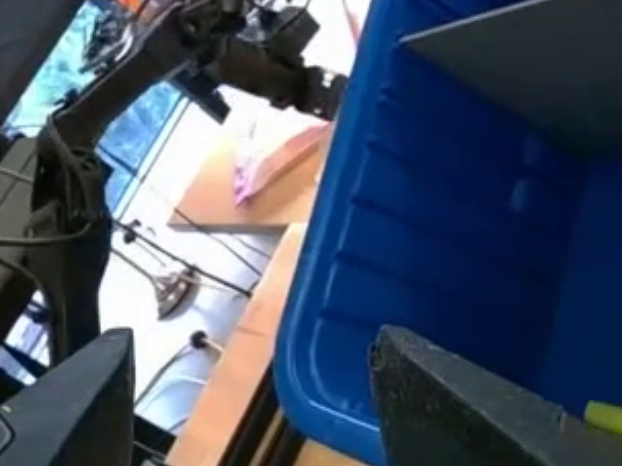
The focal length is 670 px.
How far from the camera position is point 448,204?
1.352 feet

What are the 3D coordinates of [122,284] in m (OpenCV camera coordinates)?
(-0.894, 0.243, 3.046)

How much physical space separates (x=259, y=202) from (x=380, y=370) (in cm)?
81.6

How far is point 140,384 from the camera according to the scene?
2.427 meters

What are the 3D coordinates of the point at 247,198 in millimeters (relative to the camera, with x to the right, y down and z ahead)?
(-93, -49, 945)

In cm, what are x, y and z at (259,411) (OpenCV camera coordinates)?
(-5.0, 17.1, 63.4)

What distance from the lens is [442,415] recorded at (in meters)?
0.086

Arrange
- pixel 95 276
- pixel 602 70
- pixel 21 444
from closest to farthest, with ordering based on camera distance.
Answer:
pixel 21 444 → pixel 602 70 → pixel 95 276

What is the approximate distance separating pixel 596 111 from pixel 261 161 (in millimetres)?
608

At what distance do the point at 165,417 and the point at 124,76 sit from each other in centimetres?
176.6

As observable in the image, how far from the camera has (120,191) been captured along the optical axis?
130.65 inches

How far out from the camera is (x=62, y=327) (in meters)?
0.538

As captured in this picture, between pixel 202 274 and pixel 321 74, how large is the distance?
70.85 inches

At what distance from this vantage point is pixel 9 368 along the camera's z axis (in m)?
0.819

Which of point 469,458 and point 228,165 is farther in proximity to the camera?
point 228,165

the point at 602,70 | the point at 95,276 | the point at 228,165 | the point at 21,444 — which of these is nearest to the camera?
the point at 21,444

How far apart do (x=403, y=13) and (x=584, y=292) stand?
21.6cm

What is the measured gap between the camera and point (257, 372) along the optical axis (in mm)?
668

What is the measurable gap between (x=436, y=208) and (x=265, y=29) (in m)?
0.461

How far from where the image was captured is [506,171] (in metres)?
0.443

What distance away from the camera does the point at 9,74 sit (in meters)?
2.851

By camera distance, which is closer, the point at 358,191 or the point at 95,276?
the point at 358,191

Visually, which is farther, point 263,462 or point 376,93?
point 263,462
